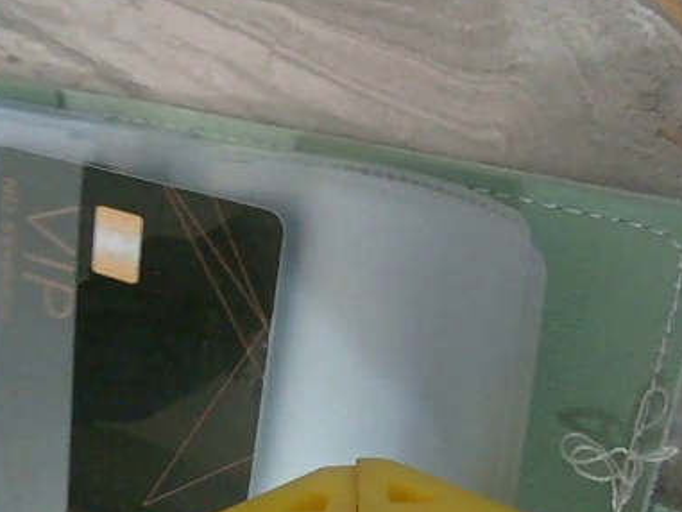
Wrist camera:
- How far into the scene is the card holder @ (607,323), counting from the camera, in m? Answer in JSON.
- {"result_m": 0.096}
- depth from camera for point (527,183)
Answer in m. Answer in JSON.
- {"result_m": 0.097}
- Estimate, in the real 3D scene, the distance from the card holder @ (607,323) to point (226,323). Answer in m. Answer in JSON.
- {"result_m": 0.058}
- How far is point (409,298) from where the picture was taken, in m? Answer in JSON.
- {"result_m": 0.102}
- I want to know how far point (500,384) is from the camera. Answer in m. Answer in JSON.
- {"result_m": 0.101}
